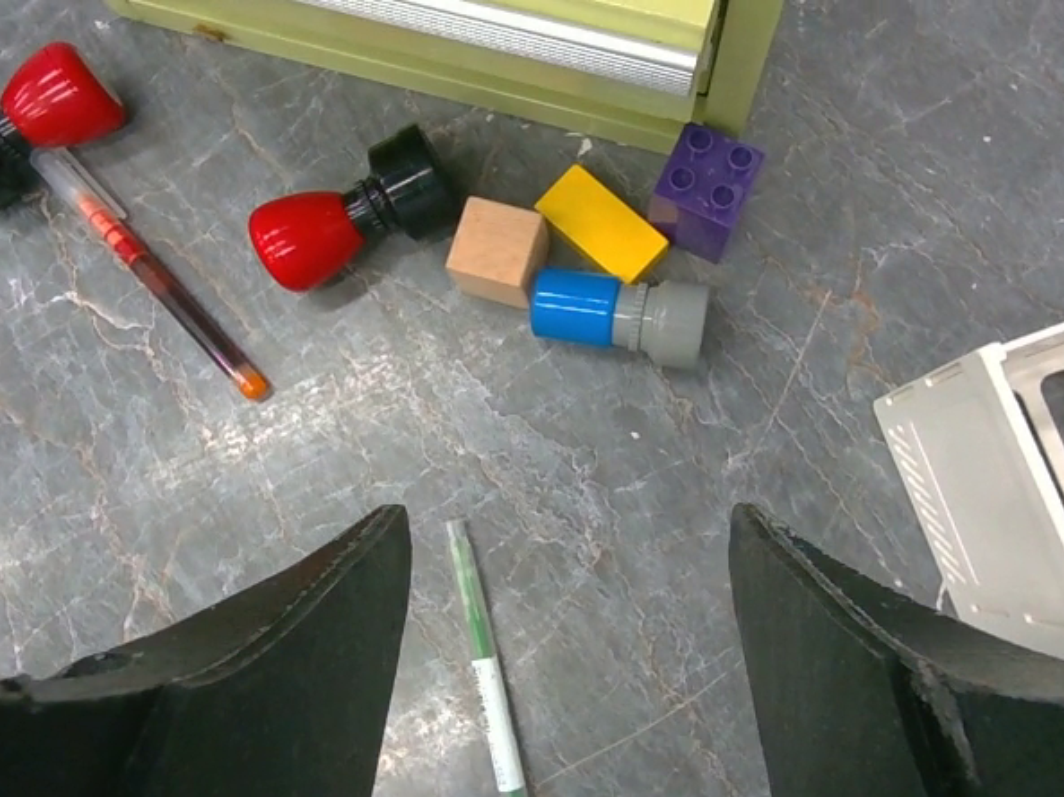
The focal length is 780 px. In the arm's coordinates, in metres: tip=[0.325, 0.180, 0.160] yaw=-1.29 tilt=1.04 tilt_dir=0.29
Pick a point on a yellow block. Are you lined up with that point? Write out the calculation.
Yellow block: pixel (594, 219)
Going straight down, the gripper lands at: (579, 535)
Gap right in the image ≈ 0.006 m
Gap up in the image ≈ 0.123 m
Image right, in the arm's axes = (cos(yaw), sin(yaw)) = (cos(-1.29), sin(-1.29)) = (0.277, -0.961)
Image up, in the arm's axes = (-sin(yaw), cos(yaw)) = (0.961, 0.277)
Move = gap right × image right + gap up × image up = 0.006 × (0.277, -0.961) + 0.123 × (0.961, 0.277) = (0.120, 0.028) m
Goal = tip + move = (0.325, 0.180) + (0.120, 0.028) = (0.445, 0.208) m
Length of the move = √(0.120² + 0.028²) = 0.123 m
Lined up (within 0.02 m)? 0.123 ≥ 0.02, so no
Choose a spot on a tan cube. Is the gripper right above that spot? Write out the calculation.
Tan cube: pixel (499, 250)
Going straight down, the gripper lands at: (579, 535)
Gap right in the image ≈ -0.029 m
Gap up in the image ≈ 0.104 m
Image right, in the arm's axes = (cos(yaw), sin(yaw)) = (cos(-1.29), sin(-1.29)) = (0.277, -0.961)
Image up, in the arm's axes = (-sin(yaw), cos(yaw)) = (0.961, 0.277)
Move = gap right × image right + gap up × image up = -0.029 × (0.277, -0.961) + 0.104 × (0.961, 0.277) = (0.092, 0.057) m
Goal = tip + move = (0.325, 0.180) + (0.092, 0.057) = (0.417, 0.237) m
Length of the move = √(0.092² + 0.057²) = 0.108 m
Lined up (within 0.02 m)? 0.108 ≥ 0.02, so no
